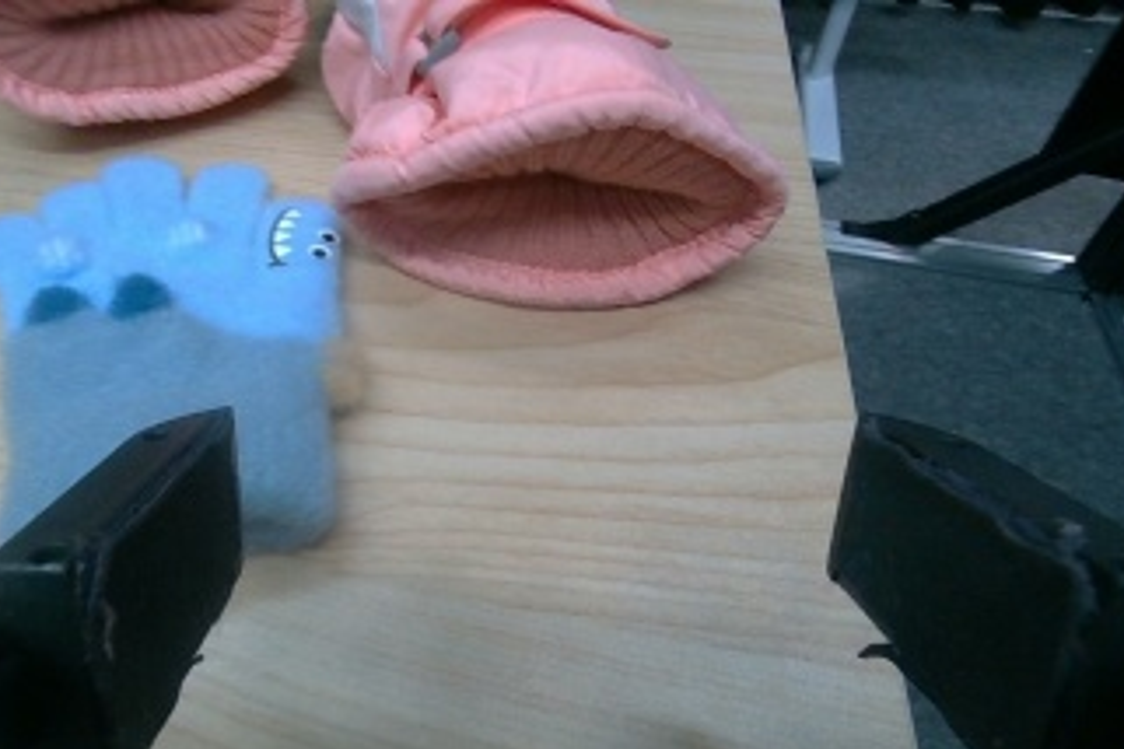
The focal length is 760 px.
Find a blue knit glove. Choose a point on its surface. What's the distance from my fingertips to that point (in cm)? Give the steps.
Where the fingertips would meet: at (521, 463), depth ≈ 11.2 cm
Blue knit glove: at (166, 285), depth ≈ 16.9 cm
Forward = object depth - fingertip depth = 16.9 - 11.2 = 5.7 cm
Right of the fingertips ≈ -7.4 cm
Down from the fingertips ≈ -3.6 cm
Total distance = √(forward² + right² + down²) = √(5.7² + (-7.4)² + (-3.6)²) = 10.0 cm
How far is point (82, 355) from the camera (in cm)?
15.3
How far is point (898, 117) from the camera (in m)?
1.461
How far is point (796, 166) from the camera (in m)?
0.226
